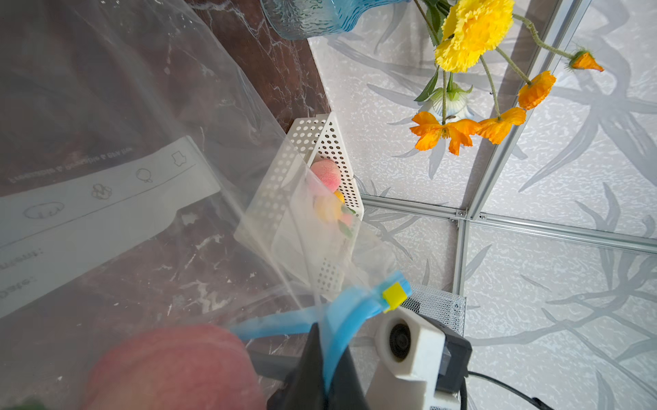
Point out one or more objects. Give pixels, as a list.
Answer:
- peach [171, 369]

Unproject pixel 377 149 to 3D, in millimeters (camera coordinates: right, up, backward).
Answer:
(153, 154, -693)

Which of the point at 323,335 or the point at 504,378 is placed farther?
the point at 504,378

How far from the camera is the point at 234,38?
29.5cm

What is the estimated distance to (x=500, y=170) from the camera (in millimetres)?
552

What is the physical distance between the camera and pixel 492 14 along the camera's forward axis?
0.205m

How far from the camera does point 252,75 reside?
12.98 inches

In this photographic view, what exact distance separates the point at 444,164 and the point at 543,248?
410mm

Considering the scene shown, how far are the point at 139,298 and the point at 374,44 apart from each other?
20.45 inches

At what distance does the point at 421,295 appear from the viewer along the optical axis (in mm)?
669

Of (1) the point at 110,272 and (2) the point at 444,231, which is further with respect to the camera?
(2) the point at 444,231

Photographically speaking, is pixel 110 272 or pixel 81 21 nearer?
pixel 81 21

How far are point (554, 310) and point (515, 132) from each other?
51.9 cm

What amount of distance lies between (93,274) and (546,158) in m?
0.803

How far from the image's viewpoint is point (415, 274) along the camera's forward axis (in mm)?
778

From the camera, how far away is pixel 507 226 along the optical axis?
751 millimetres

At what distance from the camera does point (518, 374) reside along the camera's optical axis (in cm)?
60.2

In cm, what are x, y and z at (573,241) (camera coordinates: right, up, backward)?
(74.7, -10.8, -69.7)
